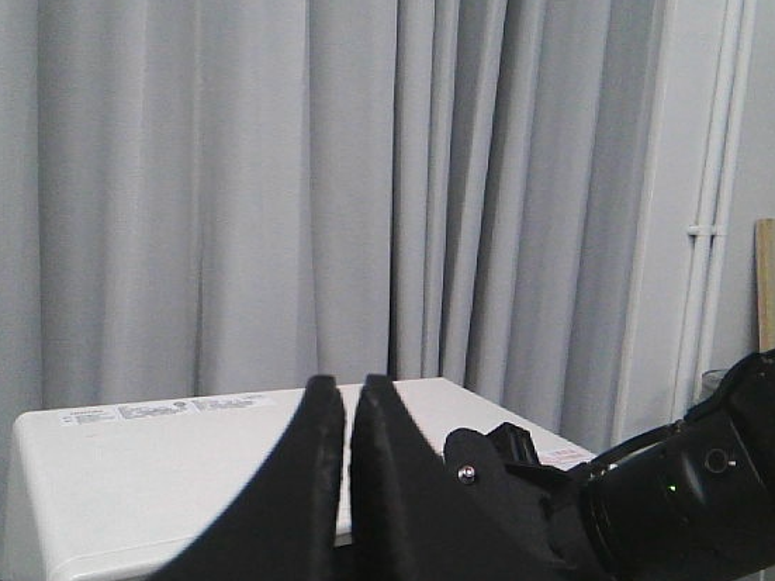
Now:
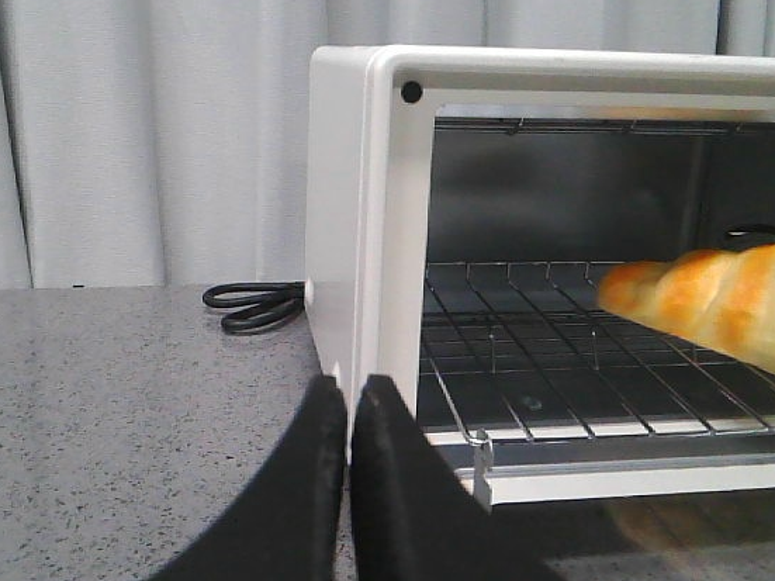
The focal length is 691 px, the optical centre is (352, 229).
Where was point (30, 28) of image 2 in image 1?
out of view
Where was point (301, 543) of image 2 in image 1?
on the gripper
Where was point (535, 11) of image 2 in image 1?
[240, 301]
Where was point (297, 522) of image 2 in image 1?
on the gripper
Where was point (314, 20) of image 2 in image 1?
[27, 323]
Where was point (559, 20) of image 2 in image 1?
[261, 308]
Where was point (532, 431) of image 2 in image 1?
out of view
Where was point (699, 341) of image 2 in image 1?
out of view
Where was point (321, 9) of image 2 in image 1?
[35, 312]
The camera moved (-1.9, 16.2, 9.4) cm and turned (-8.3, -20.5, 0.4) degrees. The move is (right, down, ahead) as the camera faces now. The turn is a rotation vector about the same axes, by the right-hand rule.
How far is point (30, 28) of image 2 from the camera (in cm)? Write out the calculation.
In image 1: out of view, so can't triangulate
Estimated depth ~ 53.7 cm
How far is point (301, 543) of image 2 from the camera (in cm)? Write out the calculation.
In image 1: it moves with the camera, so can't triangulate
Estimated depth ~ 6.7 cm
